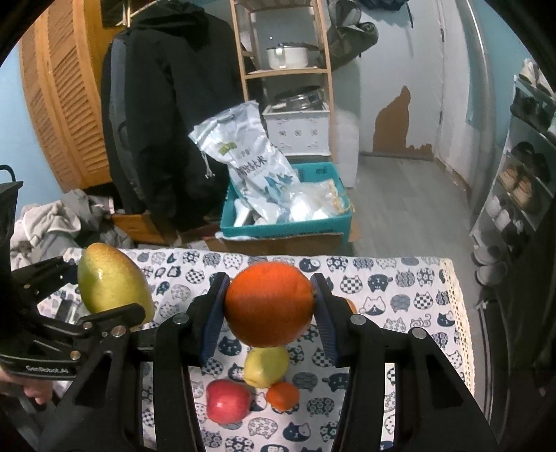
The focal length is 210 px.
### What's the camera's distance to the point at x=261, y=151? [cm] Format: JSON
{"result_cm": 63.4}

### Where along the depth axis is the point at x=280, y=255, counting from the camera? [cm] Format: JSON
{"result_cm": 60.6}

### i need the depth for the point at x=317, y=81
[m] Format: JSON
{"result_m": 0.799}

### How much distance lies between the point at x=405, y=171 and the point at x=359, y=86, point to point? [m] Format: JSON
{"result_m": 0.777}

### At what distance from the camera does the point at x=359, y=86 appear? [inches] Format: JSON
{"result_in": 31.0}

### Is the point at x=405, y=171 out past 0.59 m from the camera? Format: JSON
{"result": true}

